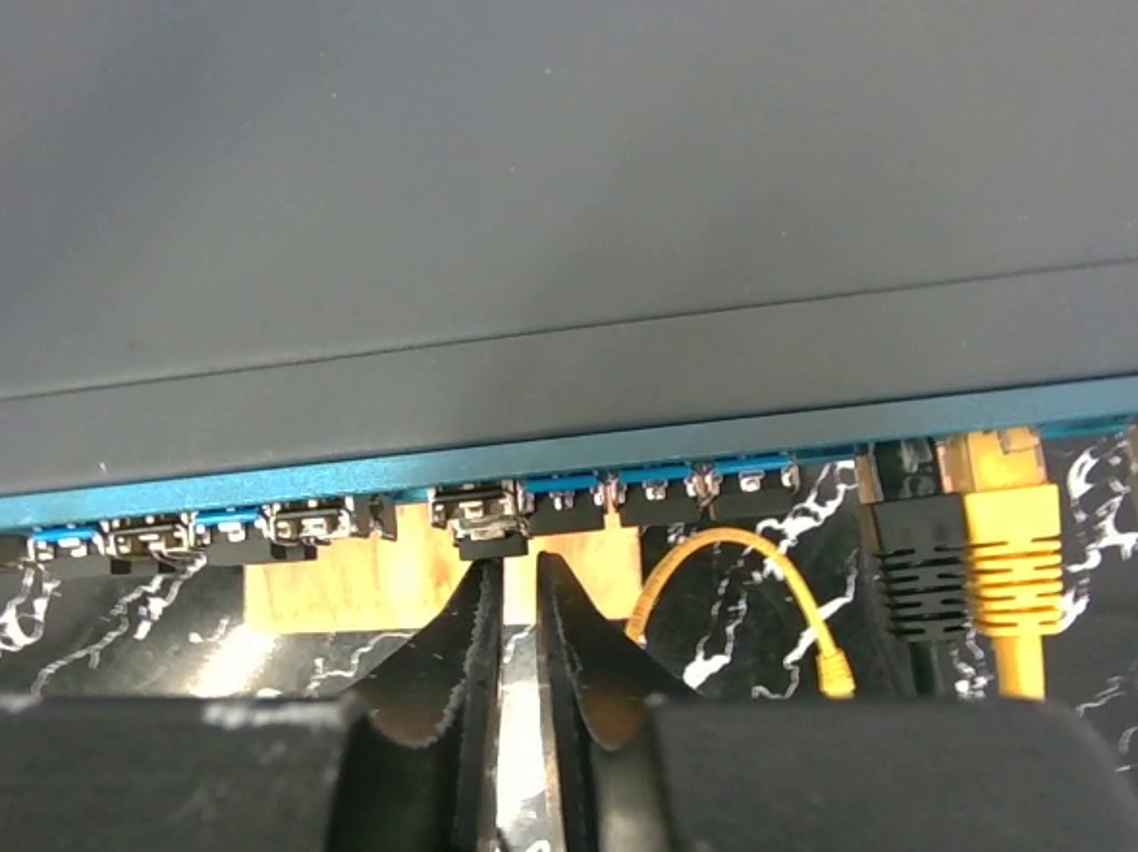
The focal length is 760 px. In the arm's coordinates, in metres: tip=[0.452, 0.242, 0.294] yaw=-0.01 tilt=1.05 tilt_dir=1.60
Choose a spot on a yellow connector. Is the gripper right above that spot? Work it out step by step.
Yellow connector: pixel (998, 550)
Spot straight below the gripper: (519, 569)
Offset right in the image ≈ 0.075 m
Offset up in the image ≈ 0.001 m
Image right, in the arm's axes = (cos(yaw), sin(yaw)) = (cos(-0.01), sin(-0.01)) = (1.000, -0.010)
Image up, in the arm's axes = (-sin(yaw), cos(yaw)) = (0.010, 1.000)
Move = offset right × image right + offset up × image up = 0.075 × (1.000, -0.010) + 0.001 × (0.010, 1.000) = (0.075, 0.000) m
Target = tip + move = (0.452, 0.242) + (0.075, 0.000) = (0.527, 0.242) m
Distance to move = √(0.075² + 0.000²) = 0.075 m
Lined up (within 0.02 m)? 0.075 ≥ 0.02, so no
